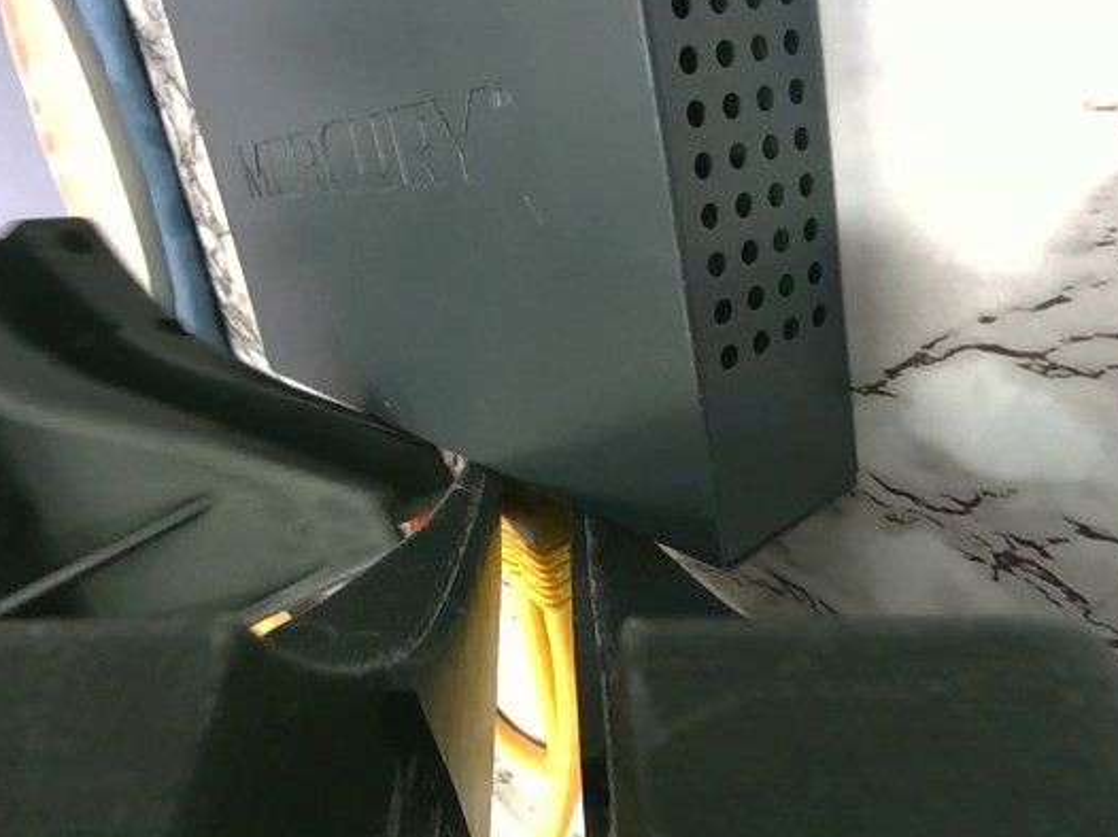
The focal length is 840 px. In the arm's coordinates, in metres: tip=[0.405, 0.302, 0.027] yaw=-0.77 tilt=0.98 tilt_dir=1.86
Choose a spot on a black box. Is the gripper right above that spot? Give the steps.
Black box: pixel (511, 86)
Spot straight below the gripper: (586, 456)
Error right in the image ≈ 0.020 m (as if seen from straight overhead; perspective puts the point's pixel left of the landing spot)
Error up in the image ≈ 0.070 m
Image right, in the arm's axes = (cos(yaw), sin(yaw)) = (cos(-0.77), sin(-0.77)) = (0.718, -0.696)
Image up, in the arm's axes = (-sin(yaw), cos(yaw)) = (0.696, 0.718)
Move = error right · image right + error up · image up = 0.020 · (0.718, -0.696) + 0.070 · (0.696, 0.718) = (0.063, 0.036) m
Goal = tip + move = (0.405, 0.302) + (0.063, 0.036) = (0.468, 0.338) m
Distance to move = √(0.063² + 0.036²) = 0.073 m
Lined up (within 0.02 m)? 0.073 ≥ 0.02, so no
